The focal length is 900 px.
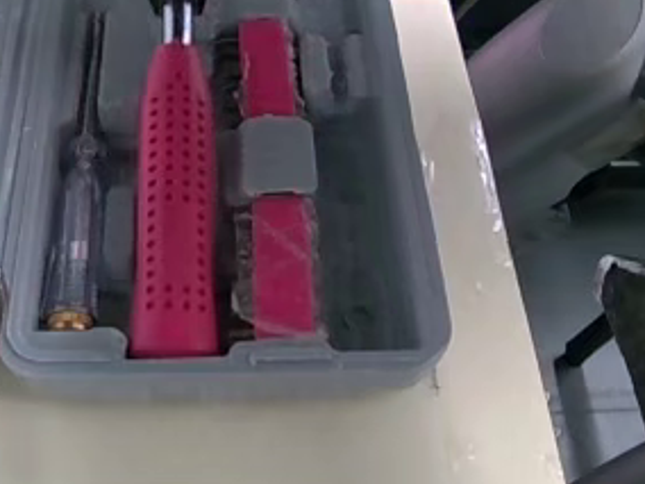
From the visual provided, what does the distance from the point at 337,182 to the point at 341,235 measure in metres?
0.02

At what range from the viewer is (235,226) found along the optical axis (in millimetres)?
252

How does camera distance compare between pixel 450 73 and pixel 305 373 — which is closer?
pixel 305 373

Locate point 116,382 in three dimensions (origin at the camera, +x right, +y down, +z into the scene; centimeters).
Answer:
(-5.2, 3.6, 22.3)

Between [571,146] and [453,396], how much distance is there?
9.41 inches

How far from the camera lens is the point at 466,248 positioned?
27.0cm

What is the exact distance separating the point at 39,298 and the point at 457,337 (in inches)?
4.50

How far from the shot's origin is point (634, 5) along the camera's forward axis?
1.349 feet

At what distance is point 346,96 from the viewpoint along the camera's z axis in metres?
0.29

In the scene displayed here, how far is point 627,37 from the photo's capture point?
0.41m

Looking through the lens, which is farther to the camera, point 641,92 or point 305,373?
point 641,92

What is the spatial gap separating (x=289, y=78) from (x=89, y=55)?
0.218 feet

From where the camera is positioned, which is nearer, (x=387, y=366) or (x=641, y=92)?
(x=387, y=366)

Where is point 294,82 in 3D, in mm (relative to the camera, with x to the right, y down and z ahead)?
(-9, -50, 280)

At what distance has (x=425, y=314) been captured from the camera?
0.769 ft

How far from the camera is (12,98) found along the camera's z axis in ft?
0.87

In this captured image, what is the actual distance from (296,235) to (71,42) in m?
0.10

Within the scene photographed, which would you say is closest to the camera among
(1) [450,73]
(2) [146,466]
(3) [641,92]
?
(2) [146,466]

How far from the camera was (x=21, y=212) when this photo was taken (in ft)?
0.79

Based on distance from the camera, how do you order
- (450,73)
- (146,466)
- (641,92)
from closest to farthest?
(146,466)
(450,73)
(641,92)

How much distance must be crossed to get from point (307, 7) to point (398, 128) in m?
0.07

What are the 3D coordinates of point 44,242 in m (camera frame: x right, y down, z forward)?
(-0.078, 0.000, 0.244)

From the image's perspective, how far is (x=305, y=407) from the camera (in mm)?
238
